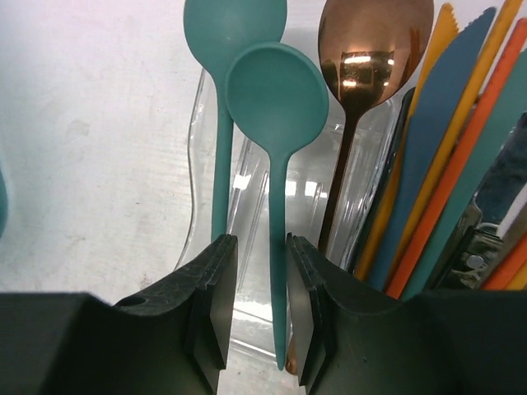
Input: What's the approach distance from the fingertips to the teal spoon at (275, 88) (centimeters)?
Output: 2.8 centimeters
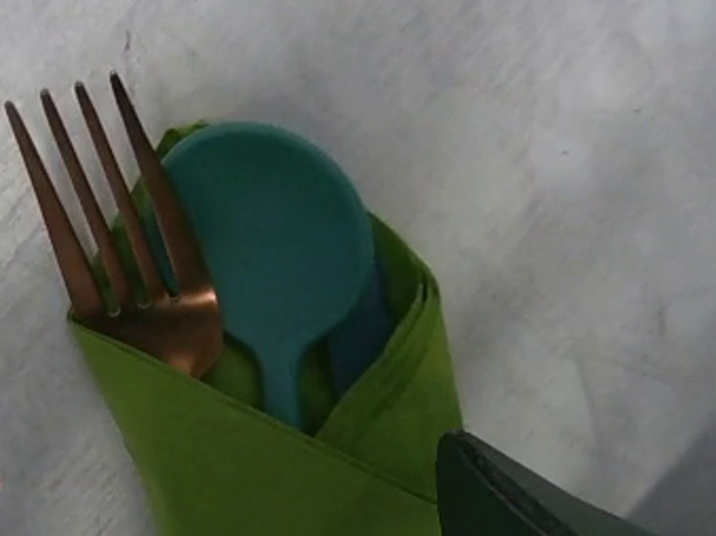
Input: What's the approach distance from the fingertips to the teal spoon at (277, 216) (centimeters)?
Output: 3.3 centimeters
